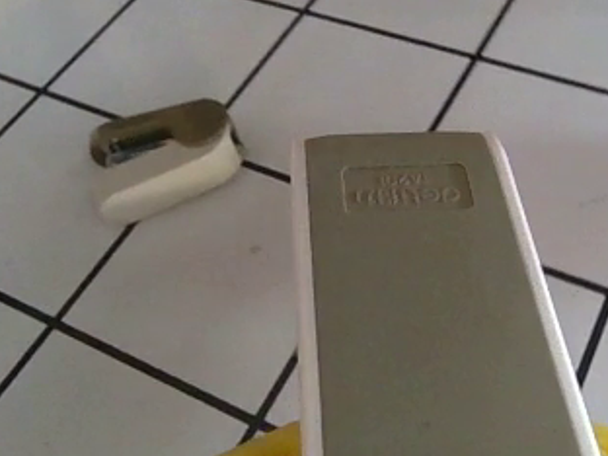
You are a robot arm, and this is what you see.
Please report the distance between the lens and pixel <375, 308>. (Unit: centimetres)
About 7.9 centimetres from the camera.
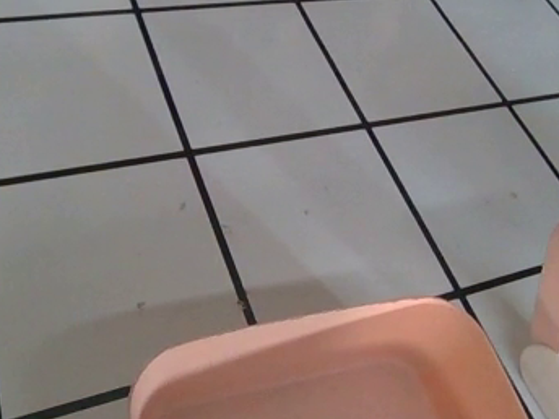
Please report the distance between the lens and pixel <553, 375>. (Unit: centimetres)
About 27.0 centimetres from the camera.
